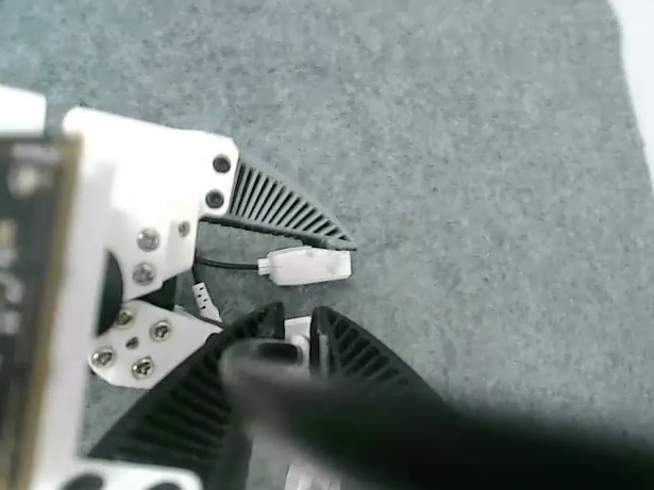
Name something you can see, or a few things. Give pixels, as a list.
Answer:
- small white connector (294, 328)

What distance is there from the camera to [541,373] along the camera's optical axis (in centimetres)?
36.7

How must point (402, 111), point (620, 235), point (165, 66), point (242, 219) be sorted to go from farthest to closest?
point (620, 235)
point (402, 111)
point (165, 66)
point (242, 219)

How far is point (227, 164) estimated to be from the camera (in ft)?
0.473

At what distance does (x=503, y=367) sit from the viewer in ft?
1.171

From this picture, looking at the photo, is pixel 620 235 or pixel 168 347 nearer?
pixel 168 347

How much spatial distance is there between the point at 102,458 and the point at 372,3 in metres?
0.352

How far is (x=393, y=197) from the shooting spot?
34.0 centimetres

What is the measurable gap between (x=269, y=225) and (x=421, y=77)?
24.6 cm

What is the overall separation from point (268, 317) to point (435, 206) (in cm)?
24.3

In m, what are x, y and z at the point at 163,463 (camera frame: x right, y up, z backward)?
(-0.026, -0.035, -0.076)

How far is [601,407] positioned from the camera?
381 millimetres

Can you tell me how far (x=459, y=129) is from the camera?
0.362 meters

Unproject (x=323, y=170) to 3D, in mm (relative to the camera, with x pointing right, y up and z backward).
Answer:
(-2, 51, -326)

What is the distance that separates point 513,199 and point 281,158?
7.25 inches

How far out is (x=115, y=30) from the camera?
0.293 meters

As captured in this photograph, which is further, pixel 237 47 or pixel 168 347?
pixel 237 47

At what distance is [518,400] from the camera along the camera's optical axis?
359 mm
